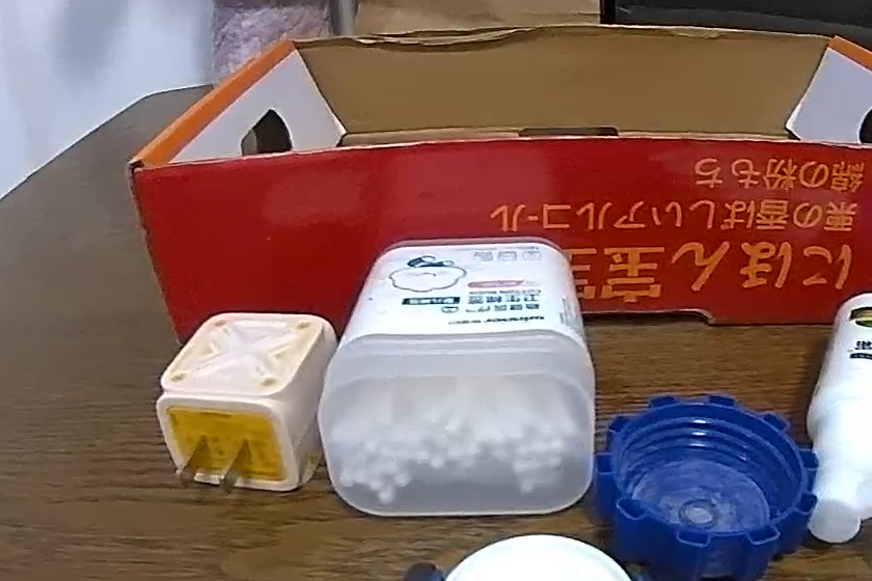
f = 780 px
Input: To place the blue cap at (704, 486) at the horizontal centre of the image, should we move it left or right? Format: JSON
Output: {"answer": "left"}
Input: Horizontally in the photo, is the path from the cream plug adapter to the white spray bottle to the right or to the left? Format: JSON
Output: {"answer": "right"}
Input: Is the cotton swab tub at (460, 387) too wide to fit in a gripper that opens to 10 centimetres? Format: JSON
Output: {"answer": false}
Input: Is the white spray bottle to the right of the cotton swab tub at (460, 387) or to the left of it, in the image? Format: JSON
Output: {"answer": "right"}
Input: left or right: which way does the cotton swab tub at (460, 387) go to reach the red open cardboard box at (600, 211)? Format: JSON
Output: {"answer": "right"}
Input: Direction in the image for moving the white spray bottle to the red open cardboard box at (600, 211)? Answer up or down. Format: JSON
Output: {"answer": "up"}
